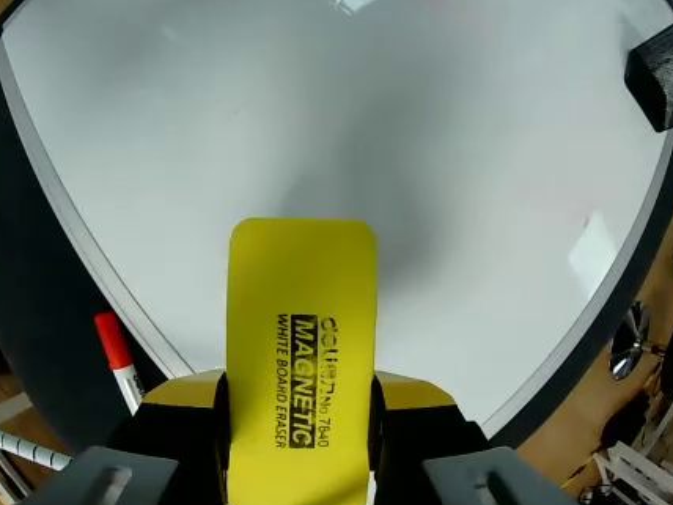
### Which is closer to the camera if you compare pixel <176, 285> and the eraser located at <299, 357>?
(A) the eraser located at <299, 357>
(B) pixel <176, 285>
A

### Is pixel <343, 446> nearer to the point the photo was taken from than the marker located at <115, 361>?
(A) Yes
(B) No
A

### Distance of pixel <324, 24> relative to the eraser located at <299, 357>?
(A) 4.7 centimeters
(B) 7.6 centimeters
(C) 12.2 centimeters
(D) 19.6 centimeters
D

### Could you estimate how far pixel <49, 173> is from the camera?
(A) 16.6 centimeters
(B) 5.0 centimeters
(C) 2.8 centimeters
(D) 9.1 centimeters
A

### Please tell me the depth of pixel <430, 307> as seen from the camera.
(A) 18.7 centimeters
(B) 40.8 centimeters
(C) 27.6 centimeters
A

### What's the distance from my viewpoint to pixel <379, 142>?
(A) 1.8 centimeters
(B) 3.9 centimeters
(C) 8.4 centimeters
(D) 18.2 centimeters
D

